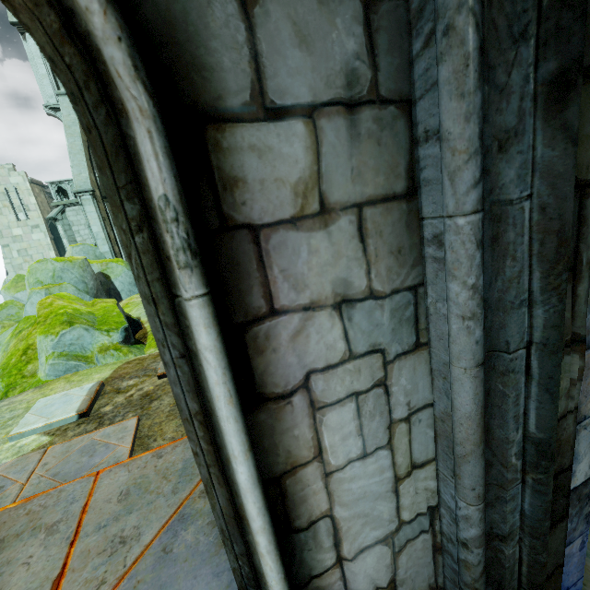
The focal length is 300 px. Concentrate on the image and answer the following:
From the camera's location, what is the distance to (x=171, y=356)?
0.72 meters

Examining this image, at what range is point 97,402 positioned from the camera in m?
4.96

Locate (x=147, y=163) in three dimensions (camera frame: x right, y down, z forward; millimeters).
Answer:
(-266, -236, 530)

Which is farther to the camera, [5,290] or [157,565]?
[5,290]

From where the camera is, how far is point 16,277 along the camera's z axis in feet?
119

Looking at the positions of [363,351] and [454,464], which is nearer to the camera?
[363,351]

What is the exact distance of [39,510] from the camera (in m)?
2.78

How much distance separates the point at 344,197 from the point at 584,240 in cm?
78

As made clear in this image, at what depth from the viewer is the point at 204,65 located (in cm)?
56

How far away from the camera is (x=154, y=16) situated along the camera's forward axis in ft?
1.70

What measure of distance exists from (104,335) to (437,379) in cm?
841

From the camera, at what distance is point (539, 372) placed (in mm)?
891

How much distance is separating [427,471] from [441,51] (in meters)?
1.23

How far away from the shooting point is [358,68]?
2.19 ft

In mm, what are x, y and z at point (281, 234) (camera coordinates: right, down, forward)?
(-31, -138, 674)

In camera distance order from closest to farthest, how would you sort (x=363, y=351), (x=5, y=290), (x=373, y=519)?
1. (x=363, y=351)
2. (x=373, y=519)
3. (x=5, y=290)

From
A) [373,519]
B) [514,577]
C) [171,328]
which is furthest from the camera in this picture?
[514,577]

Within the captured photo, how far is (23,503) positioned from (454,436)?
4.03 m

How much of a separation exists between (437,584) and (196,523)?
193 centimetres

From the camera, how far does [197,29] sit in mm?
545

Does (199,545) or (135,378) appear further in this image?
(135,378)

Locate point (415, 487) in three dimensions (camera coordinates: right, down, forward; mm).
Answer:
(421, 672, 1031)

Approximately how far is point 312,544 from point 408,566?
1.59 ft
